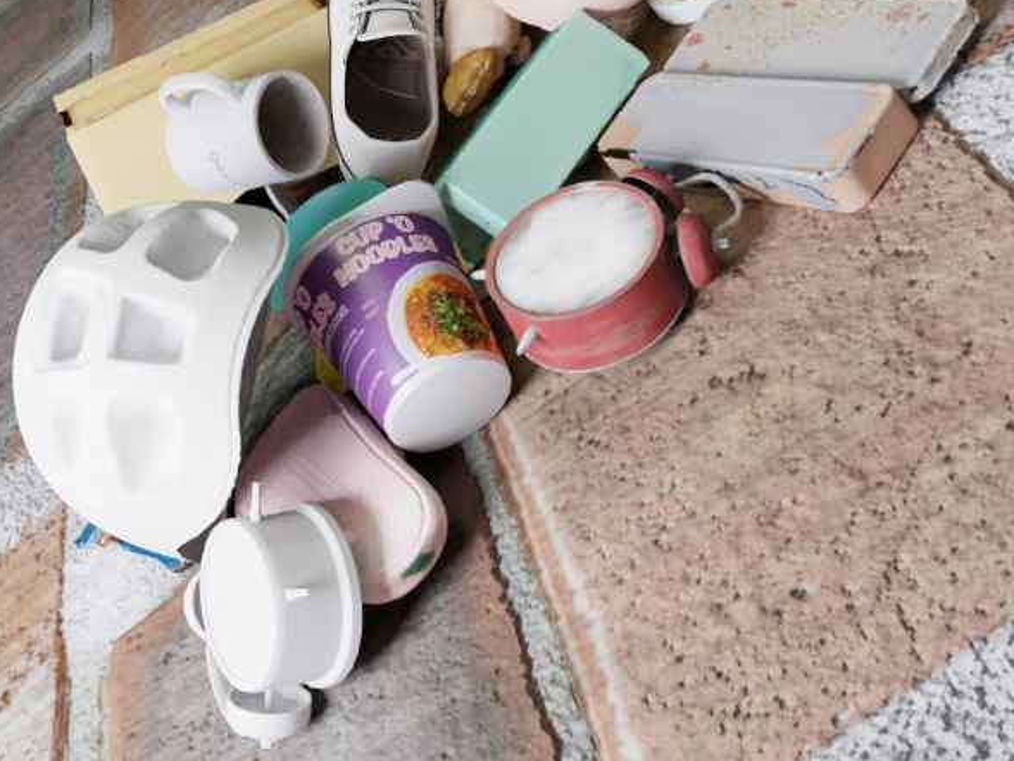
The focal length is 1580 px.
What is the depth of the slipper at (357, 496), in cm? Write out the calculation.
Edges: (262, 435), (438, 559)
Real span across the view ≈ 13.3 cm
Span in the image = sqrt((438 - 262)^2 + (559 - 435)^2) = 215 px
Distance = focal length * real span / span in the image = 1580 * 13.3 / 215 = 97.7 cm
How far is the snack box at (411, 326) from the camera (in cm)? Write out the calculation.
Edges: (334, 237), (404, 383)
Real span across the view ≈ 11.3 cm
Span in the image = sqrt((404 - 334)^2 + (383 - 237)^2) = 162 px
Distance = focal length * real span / span in the image = 1580 * 11.3 / 162 = 110.2 cm
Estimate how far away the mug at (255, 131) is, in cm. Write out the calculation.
Edges: (164, 131), (331, 131)
Real span across the view ≈ 12.8 cm
Span in the image = 331 - 164 = 167 px
Distance = focal length * real span / span in the image = 1580 * 12.8 / 167 = 121.1 cm
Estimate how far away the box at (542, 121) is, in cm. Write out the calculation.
Edges: (628, 41), (459, 252)
Real span across the view ≈ 18.4 cm
Span in the image = sqrt((628 - 459)^2 + (252 - 41)^2) = 270 px
Distance = focal length * real span / span in the image = 1580 * 18.4 / 270 = 107.7 cm
